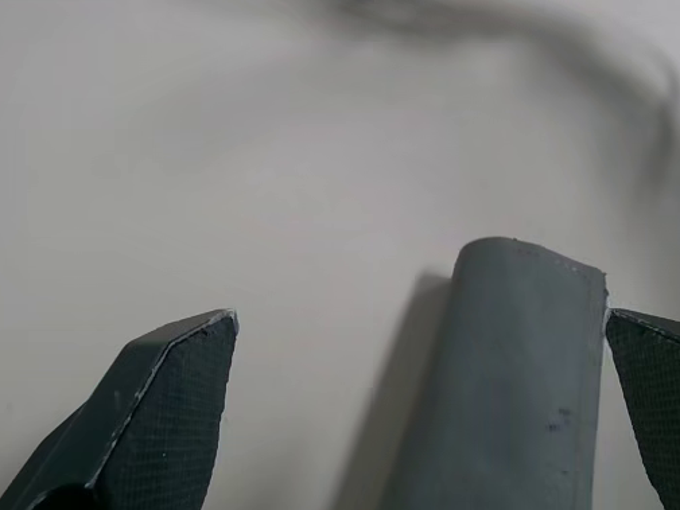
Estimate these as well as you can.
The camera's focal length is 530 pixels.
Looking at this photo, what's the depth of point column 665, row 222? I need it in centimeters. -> 26.9 centimeters
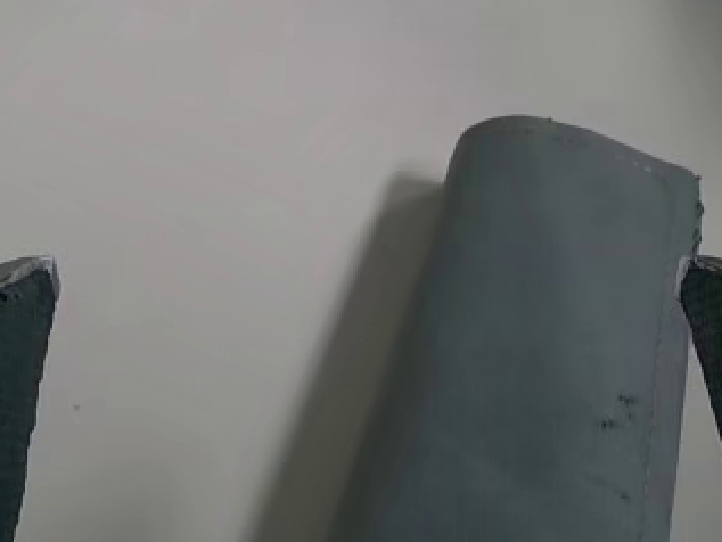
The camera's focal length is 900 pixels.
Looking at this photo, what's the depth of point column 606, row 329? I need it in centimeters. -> 19.0 centimeters
